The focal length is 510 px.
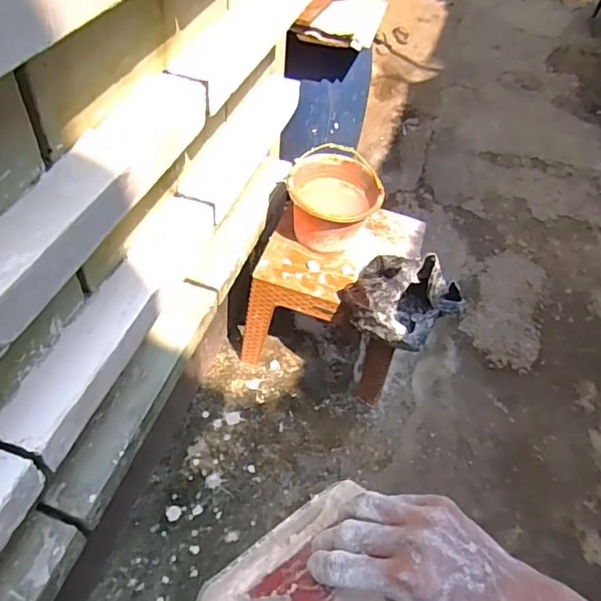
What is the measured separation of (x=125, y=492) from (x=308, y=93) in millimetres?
1443

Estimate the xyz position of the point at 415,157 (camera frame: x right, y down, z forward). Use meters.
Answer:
(0.591, -0.734, 2.637)

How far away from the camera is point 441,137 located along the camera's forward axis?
2.739 m

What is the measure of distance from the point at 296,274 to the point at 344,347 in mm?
515

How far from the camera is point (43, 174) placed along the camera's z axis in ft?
2.305

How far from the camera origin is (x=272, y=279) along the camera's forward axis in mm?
1469

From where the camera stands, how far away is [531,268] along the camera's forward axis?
7.305ft

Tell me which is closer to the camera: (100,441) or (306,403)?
(100,441)

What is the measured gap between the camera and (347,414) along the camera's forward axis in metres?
1.753

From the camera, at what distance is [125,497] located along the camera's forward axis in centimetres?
145.2

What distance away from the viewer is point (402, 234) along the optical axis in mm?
1651

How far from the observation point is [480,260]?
7.410 feet

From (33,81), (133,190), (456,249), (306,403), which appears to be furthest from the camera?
(456,249)

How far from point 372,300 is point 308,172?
18.15 inches

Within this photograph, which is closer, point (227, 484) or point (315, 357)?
point (227, 484)

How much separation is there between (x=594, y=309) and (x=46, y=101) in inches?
85.78

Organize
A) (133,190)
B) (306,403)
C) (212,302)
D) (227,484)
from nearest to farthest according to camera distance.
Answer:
(133,190)
(212,302)
(227,484)
(306,403)

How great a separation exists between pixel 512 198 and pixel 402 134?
694 millimetres

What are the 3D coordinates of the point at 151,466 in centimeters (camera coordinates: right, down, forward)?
(-44.2, 49.3, 152.2)

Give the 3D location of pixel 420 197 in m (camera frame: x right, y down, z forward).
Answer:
(0.577, -0.498, 2.473)

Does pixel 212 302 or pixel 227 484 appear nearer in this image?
pixel 212 302

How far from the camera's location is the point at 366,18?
5.400 ft

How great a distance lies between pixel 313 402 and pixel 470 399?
0.578 metres
